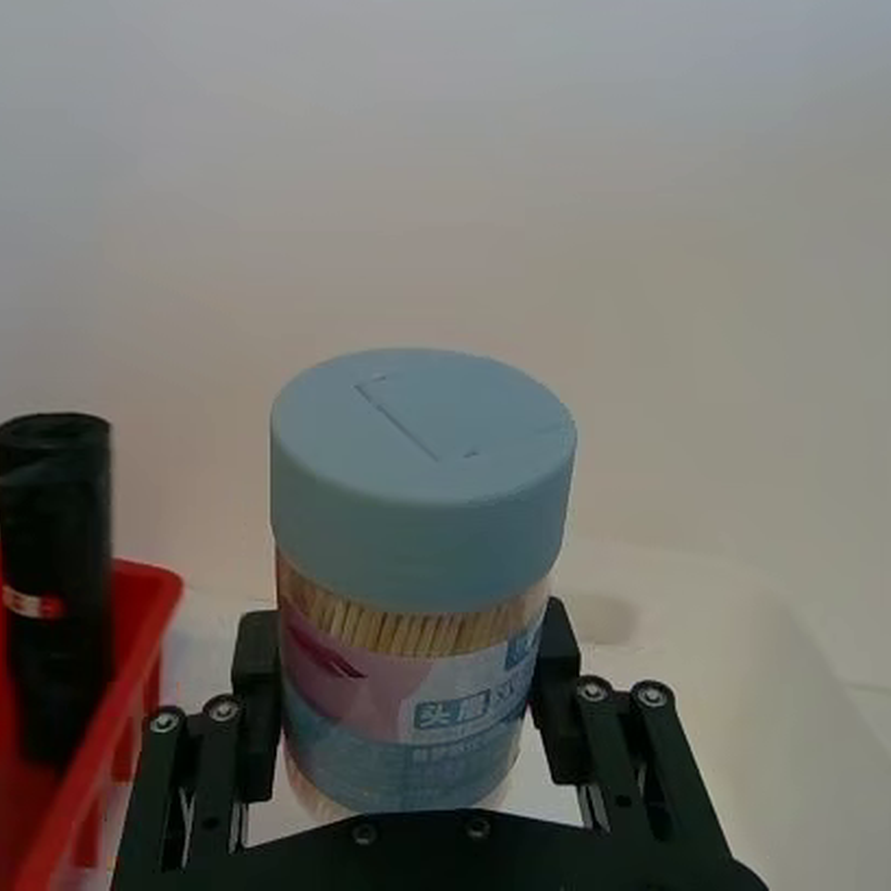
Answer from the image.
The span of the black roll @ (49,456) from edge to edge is 1.7in.
